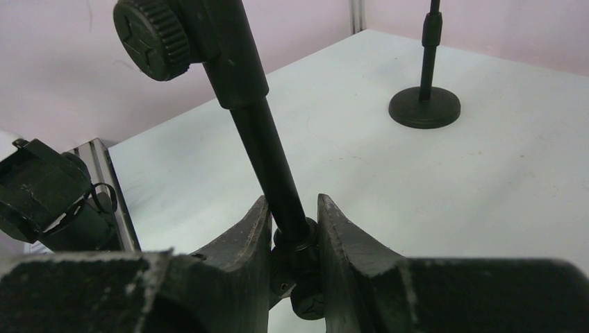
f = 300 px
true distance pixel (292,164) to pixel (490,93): 35 cm
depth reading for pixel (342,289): 7 cm
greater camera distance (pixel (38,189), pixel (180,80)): Pixel (180,80)
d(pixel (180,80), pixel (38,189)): 42 cm
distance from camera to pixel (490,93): 50 cm
